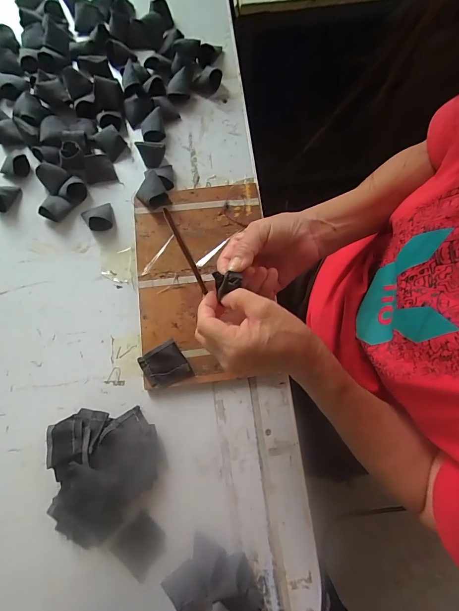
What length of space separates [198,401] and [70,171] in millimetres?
382

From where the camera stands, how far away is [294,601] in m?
0.376

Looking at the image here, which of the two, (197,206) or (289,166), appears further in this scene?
(289,166)

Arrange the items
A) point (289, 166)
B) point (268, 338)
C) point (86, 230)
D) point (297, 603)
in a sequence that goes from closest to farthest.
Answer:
1. point (268, 338)
2. point (297, 603)
3. point (86, 230)
4. point (289, 166)

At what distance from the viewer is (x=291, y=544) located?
0.387 m

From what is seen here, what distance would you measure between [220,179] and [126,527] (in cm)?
47.0

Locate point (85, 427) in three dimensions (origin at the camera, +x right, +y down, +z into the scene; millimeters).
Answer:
(-175, 148, 397)

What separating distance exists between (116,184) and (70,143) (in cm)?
7.9

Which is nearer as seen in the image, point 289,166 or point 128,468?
point 128,468

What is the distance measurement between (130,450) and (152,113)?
460 mm

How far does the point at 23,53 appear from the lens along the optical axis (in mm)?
511

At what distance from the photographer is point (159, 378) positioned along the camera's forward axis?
16.28 inches

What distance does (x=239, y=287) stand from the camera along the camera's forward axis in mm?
301

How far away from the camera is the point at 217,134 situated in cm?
50.0

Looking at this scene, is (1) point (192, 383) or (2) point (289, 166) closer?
(1) point (192, 383)

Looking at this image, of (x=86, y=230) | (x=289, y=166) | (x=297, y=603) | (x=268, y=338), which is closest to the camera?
(x=268, y=338)

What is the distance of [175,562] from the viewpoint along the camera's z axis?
0.379 metres

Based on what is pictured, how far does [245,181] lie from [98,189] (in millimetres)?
216

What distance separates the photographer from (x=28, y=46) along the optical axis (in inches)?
20.39

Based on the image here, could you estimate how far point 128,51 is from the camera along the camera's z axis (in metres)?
0.515

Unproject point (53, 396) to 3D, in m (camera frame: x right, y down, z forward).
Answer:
(-0.229, 0.118, 0.425)

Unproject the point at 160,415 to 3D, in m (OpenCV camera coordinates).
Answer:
(-0.087, 0.138, 0.410)

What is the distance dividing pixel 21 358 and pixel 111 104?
39.0cm
